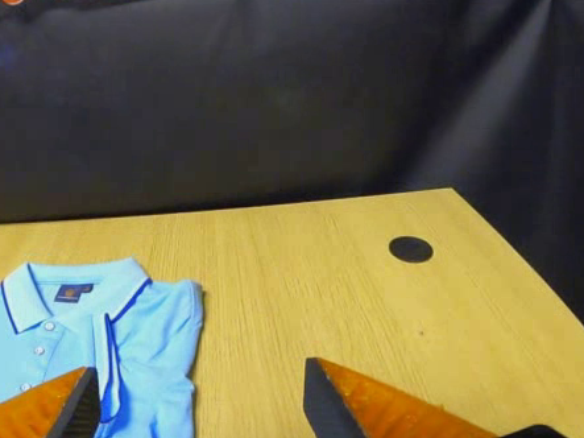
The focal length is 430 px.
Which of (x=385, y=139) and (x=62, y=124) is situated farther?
(x=385, y=139)

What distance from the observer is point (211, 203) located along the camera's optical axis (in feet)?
1.921

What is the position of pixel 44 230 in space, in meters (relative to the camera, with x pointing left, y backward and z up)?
(0.343, -0.516, -0.022)

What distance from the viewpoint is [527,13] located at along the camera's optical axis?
563 millimetres

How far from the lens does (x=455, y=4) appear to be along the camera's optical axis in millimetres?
510

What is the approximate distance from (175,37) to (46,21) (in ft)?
0.519

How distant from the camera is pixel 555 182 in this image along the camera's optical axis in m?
0.749

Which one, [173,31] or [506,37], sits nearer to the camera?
[173,31]

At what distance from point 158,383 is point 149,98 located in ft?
1.201

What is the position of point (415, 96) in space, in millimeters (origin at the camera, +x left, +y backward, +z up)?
(-190, -580, 196)

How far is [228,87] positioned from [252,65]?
4.4 centimetres

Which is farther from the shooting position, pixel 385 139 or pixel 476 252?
pixel 385 139

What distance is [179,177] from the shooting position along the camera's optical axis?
54.8cm

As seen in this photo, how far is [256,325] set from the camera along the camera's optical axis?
0.399 metres

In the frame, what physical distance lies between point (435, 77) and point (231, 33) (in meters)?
0.310

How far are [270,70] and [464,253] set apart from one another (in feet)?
1.167

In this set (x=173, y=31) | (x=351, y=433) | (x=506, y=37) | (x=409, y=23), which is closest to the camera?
(x=351, y=433)

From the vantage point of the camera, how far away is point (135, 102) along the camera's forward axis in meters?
0.469

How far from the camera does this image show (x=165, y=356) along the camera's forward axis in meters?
0.341

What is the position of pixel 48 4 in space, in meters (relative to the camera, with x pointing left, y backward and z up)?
(0.265, -0.362, 0.280)

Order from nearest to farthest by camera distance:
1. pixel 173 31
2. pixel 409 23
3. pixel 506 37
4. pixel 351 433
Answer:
pixel 351 433, pixel 173 31, pixel 409 23, pixel 506 37

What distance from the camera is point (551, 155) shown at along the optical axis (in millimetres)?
725

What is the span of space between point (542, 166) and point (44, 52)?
0.876 meters
